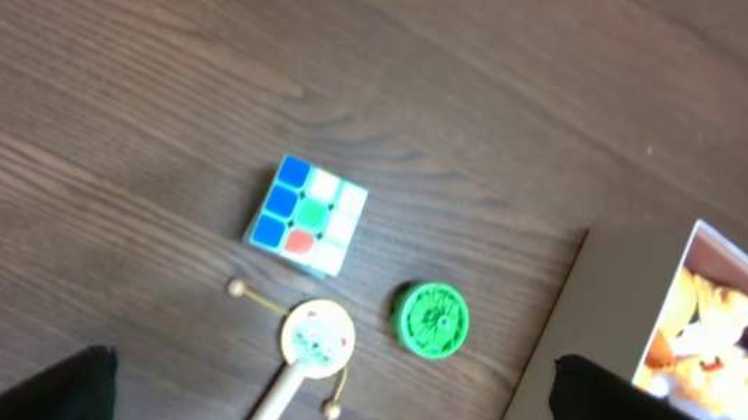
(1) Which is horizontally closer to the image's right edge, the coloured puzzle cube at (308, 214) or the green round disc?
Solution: the green round disc
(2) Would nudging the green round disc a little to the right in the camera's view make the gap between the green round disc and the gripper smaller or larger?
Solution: larger
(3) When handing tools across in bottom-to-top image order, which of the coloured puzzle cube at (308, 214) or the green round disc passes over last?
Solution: the coloured puzzle cube
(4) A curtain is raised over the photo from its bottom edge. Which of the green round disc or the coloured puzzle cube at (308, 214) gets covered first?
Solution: the green round disc
